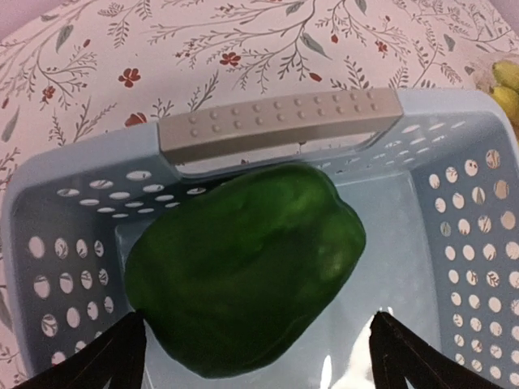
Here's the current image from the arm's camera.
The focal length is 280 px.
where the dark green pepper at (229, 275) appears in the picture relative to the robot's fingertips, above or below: Above
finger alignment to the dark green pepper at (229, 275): Left by 0.3 in, up by 1.2 in
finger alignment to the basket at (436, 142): Right by 3.5 in, up by 2.3 in
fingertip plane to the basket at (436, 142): 2.1 in
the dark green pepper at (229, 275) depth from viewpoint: 3.2 in
